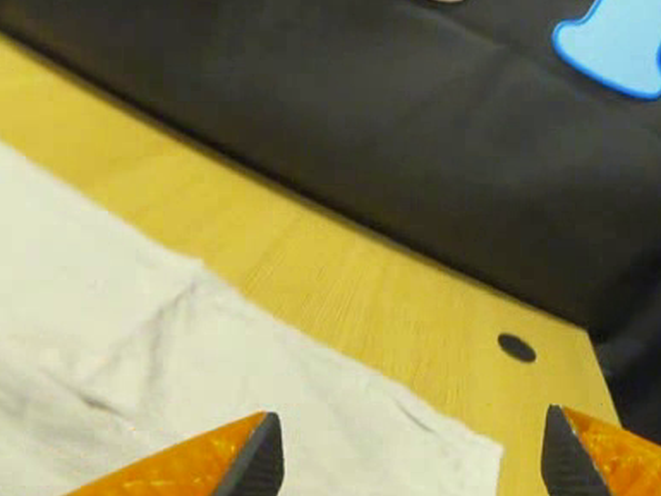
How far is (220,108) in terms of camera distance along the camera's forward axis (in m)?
0.689

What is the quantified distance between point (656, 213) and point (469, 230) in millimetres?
257

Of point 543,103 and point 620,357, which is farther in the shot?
point 620,357

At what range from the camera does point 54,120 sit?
23.67 inches

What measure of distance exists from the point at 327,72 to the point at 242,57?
11.3 centimetres

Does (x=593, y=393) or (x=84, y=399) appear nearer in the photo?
(x=84, y=399)

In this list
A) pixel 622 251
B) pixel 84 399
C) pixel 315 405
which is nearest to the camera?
pixel 84 399

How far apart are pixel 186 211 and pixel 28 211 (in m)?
0.188

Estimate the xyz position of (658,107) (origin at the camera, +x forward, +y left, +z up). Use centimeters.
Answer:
(55.7, -39.5, 18.7)

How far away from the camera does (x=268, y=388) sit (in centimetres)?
38.0

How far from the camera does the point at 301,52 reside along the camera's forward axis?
1.989ft

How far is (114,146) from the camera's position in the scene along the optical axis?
622 mm

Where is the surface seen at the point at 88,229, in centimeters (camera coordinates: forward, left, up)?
(44.3, 21.0, 1.3)

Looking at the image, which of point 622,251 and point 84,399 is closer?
point 84,399

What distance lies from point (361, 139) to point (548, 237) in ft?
0.923

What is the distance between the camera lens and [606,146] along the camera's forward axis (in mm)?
587

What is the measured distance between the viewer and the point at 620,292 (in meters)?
0.716

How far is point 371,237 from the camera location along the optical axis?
726mm

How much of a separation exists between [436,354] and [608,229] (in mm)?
320

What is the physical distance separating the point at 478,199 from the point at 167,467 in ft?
1.946

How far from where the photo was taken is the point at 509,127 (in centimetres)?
59.9

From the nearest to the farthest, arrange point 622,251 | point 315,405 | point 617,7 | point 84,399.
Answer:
point 84,399 < point 315,405 < point 617,7 < point 622,251

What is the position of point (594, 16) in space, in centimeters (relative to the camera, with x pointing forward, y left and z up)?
(51.5, -29.5, 29.4)
